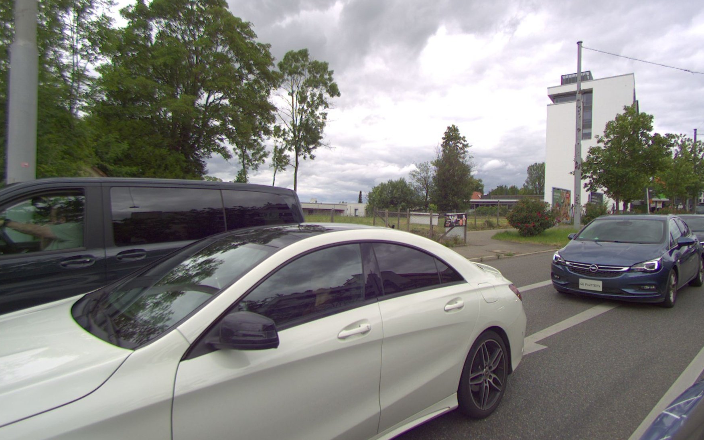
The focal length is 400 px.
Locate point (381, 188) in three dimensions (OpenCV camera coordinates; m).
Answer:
(4.26, -4.42, 57.74)

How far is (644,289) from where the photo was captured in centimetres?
603

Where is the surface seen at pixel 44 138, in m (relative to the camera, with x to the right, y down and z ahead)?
(-6.77, -1.73, 8.79)

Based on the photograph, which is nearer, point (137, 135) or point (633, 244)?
point (633, 244)

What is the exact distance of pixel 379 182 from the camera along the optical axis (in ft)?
190

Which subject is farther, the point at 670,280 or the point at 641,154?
the point at 641,154

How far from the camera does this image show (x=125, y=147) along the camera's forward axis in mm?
21396

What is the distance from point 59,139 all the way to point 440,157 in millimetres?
57336

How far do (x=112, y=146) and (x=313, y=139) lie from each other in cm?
1512

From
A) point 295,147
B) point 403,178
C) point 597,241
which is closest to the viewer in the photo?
point 597,241

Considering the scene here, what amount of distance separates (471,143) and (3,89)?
67.1m

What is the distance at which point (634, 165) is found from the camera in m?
26.6

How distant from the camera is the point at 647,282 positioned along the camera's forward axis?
606cm

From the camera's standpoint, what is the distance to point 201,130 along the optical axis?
25895 mm

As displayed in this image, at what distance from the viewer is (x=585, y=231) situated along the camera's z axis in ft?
25.1

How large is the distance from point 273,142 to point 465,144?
125 feet

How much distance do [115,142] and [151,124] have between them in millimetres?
3900

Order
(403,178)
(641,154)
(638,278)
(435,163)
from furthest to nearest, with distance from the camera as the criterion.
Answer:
(435,163) > (403,178) > (641,154) > (638,278)

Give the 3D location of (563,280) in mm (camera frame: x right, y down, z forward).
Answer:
(3681, 1011, 6926)

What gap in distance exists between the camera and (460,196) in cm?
6130

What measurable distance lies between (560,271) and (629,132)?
2533 centimetres

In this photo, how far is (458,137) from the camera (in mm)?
64489

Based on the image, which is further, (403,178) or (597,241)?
(403,178)
